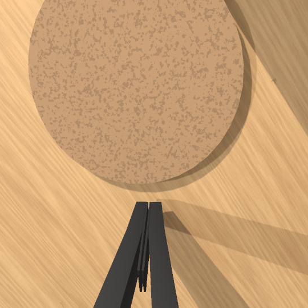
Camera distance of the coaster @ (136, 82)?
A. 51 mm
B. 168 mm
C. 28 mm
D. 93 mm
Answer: D.
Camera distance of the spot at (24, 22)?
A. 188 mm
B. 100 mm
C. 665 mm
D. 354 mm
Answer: B.
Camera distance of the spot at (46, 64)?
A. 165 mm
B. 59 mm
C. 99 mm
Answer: C.
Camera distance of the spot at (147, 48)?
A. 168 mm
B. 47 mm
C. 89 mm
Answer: C.
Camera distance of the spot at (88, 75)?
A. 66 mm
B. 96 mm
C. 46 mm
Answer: B.
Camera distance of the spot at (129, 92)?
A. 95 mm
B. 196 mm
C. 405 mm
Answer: A.
